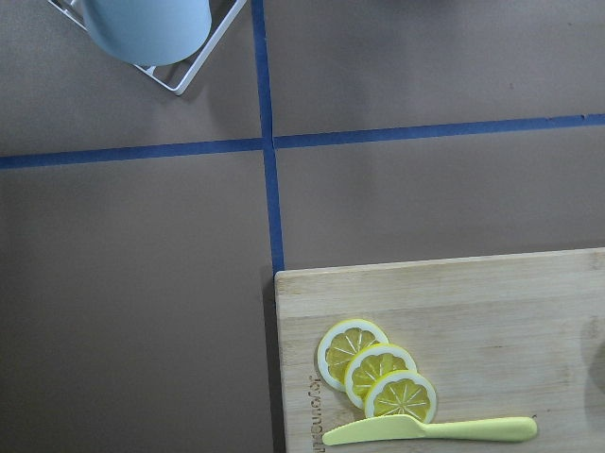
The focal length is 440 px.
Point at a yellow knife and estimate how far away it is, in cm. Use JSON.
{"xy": [388, 427], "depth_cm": 34.7}
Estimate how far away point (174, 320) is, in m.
0.360
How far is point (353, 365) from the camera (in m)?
0.345
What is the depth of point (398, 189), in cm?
36.5
